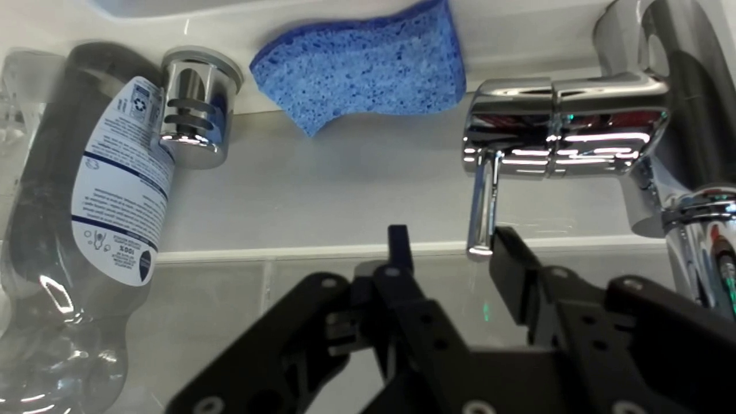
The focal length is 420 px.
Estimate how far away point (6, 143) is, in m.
0.247
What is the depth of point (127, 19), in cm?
22.2
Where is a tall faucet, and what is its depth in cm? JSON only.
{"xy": [637, 124], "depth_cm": 17.9}
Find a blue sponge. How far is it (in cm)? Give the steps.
Pixel: (379, 65)
Opposite edges: (262, 91), (459, 50)
Apparent size = √((459 − 262)² + (91 − 50)²) = 201 px
Actual size ≈ 10.8 cm
Distance from the camera = focal length × actual size / apparent size = 420 × 10.8 / 201 = 22.6 cm
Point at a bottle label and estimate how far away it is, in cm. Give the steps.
Pixel: (126, 167)
Opposite edges: (105, 274), (143, 77)
Apparent size = √((143 − 105)² + (274 − 77)²) = 201 px
Actual size ≈ 11.3 cm
Distance from the camera = focal length × actual size / apparent size = 420 × 11.3 / 201 = 23.6 cm
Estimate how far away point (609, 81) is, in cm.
18.9
